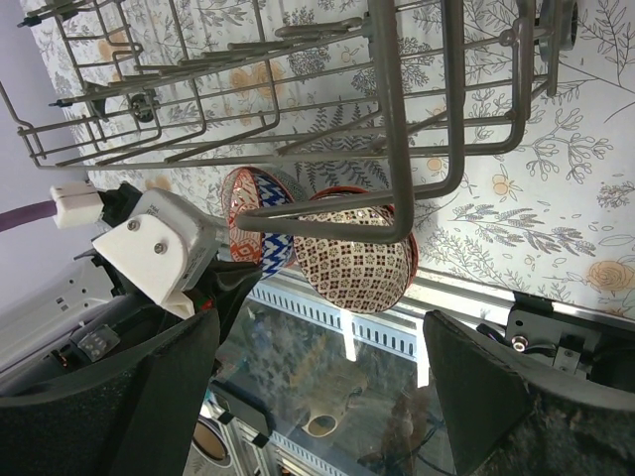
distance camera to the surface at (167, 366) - 99 millimeters
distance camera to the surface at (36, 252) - 758 millimeters
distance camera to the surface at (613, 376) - 63 millimeters
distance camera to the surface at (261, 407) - 756 millimeters
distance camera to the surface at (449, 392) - 116 millimeters
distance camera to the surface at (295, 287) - 528 millimeters
